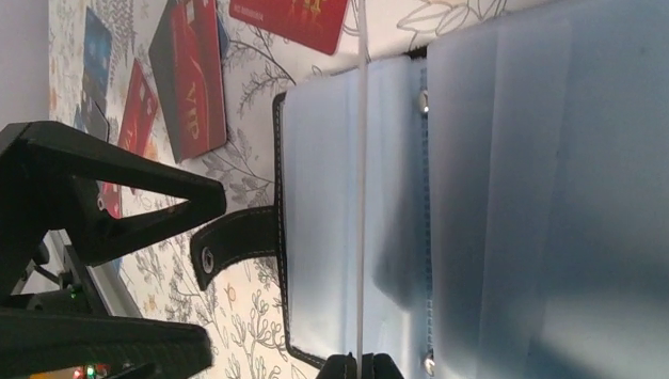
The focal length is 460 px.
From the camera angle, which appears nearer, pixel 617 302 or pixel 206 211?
pixel 617 302

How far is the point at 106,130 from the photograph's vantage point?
1.295 ft

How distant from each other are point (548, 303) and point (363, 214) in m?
0.062

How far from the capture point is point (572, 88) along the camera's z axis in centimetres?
8.8

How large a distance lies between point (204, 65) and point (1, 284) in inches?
5.22

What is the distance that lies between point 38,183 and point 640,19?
0.209 m

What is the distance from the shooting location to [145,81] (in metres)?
0.314

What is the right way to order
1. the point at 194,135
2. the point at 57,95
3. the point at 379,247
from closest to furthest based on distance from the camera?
the point at 379,247, the point at 194,135, the point at 57,95

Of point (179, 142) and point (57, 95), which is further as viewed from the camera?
point (57, 95)

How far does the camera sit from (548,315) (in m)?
0.091

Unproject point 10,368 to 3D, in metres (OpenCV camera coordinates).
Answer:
(-0.083, 0.046, 0.117)

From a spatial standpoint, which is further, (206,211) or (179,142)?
(179,142)

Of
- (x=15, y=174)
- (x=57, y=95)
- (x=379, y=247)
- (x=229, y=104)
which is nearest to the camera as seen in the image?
(x=379, y=247)

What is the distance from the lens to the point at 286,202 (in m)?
0.172

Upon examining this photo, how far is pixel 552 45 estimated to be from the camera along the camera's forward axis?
9.0 centimetres

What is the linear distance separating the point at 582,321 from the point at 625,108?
0.041m

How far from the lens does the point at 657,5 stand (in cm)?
7.7

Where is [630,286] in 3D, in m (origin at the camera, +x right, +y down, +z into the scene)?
(0.054, 0.018, 0.079)

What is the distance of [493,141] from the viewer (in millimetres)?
100

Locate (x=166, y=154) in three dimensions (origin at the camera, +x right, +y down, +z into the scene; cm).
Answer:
(-10.4, -2.1, 29.2)

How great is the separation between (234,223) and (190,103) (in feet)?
0.328

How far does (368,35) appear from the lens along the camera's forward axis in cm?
14.8
